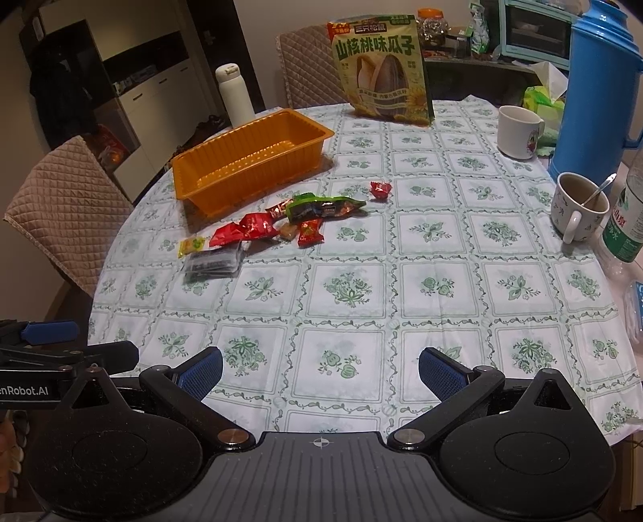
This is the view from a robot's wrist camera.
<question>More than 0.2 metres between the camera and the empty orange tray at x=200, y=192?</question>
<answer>Yes.</answer>
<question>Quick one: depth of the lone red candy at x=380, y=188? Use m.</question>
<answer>Around 0.407 metres.</answer>
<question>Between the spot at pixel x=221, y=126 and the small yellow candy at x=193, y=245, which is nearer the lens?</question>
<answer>The small yellow candy at x=193, y=245.</answer>
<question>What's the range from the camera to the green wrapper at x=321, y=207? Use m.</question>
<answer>Around 0.393 metres.</answer>
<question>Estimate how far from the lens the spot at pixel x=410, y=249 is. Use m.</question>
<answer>Around 0.351 metres.</answer>
